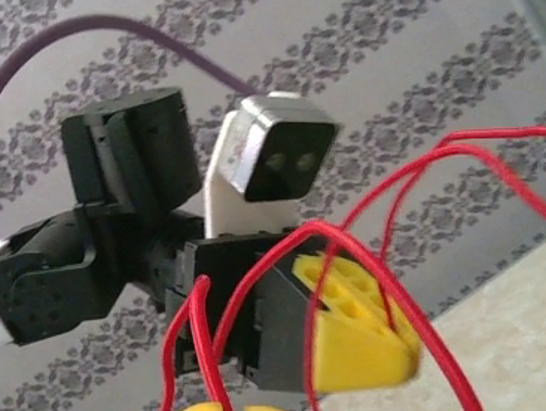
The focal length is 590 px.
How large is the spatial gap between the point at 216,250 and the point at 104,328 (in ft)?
1.895

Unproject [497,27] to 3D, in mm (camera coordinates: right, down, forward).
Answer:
(277, -220, 752)

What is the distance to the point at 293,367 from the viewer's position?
0.245 metres

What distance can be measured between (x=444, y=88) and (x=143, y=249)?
1.782 ft

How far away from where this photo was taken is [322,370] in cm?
23.1

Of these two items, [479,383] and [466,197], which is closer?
[479,383]

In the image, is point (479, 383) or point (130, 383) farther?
point (130, 383)

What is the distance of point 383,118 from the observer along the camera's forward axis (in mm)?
761

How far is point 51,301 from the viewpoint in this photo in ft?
1.094

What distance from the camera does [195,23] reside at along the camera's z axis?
70.7 centimetres

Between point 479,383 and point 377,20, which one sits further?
point 377,20

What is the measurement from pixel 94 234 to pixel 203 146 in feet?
1.368

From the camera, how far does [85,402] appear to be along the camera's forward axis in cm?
79.6

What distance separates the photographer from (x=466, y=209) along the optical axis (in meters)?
0.800

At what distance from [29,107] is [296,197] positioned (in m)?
0.538

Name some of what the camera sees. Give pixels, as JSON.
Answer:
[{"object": "red wire", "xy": [219, 387]}]

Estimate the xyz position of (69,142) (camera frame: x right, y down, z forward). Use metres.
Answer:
(-0.114, -0.035, 0.320)

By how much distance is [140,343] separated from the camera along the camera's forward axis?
786 mm
